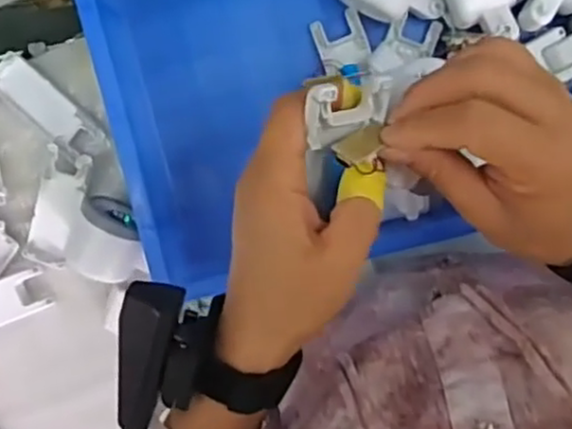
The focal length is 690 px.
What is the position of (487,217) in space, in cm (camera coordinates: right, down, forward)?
(9.3, 0.1, 32.7)

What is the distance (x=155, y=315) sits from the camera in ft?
1.04

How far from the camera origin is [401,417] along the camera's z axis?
33.1 centimetres

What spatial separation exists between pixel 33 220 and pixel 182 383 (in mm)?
316

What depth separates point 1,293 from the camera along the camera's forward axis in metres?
0.59

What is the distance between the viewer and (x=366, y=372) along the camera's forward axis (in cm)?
35.2

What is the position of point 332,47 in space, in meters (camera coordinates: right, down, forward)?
(0.037, -0.132, 0.550)

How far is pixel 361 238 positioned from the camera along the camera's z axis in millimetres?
307

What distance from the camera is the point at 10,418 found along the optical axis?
61.2cm

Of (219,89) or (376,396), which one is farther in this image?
(219,89)

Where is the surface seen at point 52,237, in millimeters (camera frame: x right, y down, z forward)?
(-199, 19, 585)

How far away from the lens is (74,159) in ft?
1.87

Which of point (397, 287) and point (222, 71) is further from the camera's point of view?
point (222, 71)

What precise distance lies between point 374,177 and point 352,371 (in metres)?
0.10

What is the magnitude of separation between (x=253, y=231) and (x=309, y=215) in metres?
0.03

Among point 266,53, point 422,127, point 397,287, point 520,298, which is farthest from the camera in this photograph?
point 266,53

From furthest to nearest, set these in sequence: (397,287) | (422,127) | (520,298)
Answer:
(397,287) → (520,298) → (422,127)

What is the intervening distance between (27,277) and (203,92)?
222mm

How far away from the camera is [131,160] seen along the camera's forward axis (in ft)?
1.67

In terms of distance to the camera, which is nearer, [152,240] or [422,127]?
[422,127]

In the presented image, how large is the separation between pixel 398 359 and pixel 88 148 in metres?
0.34

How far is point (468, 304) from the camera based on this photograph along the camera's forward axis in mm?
376

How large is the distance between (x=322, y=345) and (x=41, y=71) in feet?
1.06
